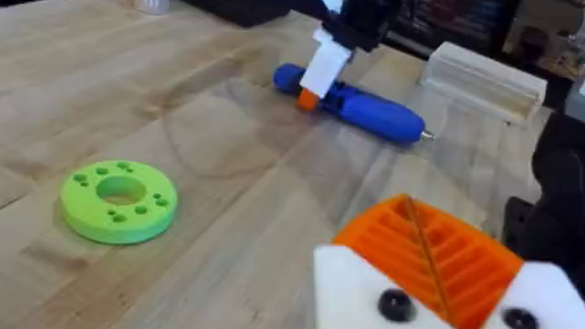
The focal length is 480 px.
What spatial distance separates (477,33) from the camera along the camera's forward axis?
66.05 inches

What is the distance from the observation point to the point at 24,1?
2.067 m

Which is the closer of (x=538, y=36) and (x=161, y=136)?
(x=161, y=136)

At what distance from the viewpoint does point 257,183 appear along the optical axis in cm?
47.3

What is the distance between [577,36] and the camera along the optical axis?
1.685 meters

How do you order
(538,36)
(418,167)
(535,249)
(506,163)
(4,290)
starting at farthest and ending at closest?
(538,36) > (506,163) > (418,167) > (535,249) > (4,290)

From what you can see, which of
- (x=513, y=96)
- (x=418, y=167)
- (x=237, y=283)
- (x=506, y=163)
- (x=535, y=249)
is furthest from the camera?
(x=513, y=96)

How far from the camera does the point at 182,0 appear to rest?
857 mm

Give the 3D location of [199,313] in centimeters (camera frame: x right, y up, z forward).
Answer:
(-6.5, -10.5, 33.0)

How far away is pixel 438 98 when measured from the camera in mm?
780

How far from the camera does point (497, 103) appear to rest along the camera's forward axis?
2.567ft

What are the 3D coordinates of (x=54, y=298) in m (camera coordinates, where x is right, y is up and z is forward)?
(-0.158, -0.089, 0.312)

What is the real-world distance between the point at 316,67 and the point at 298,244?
25.3cm

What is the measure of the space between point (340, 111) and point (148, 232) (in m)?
0.324

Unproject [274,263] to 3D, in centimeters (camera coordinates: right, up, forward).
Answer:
(-1.5, -8.1, 38.7)

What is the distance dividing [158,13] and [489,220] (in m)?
0.586

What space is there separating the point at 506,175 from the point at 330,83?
0.838 ft

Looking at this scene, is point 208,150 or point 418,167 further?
point 418,167

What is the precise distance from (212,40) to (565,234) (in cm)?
55.0

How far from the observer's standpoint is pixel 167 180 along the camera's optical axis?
41.2 cm

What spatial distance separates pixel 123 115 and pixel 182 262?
0.220m

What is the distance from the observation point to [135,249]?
36.4cm

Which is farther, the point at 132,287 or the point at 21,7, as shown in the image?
the point at 21,7
